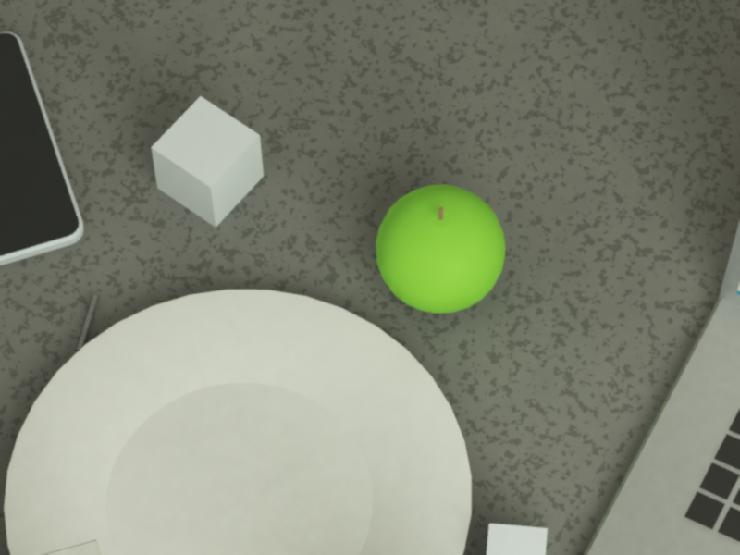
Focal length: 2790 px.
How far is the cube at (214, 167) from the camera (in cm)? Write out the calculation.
Physical size ≈ 5.8 cm
Edge pixels: (171, 127), (244, 195)
Size in pixels = √((244 - 171)² + (195 - 127)²) = 100 px
Distance from the camera = focal length · physical size / size in pixels = 2790 · 5.8 / 100 = 161.8 cm
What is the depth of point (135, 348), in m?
1.51
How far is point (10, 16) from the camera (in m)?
1.64
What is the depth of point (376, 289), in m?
1.54
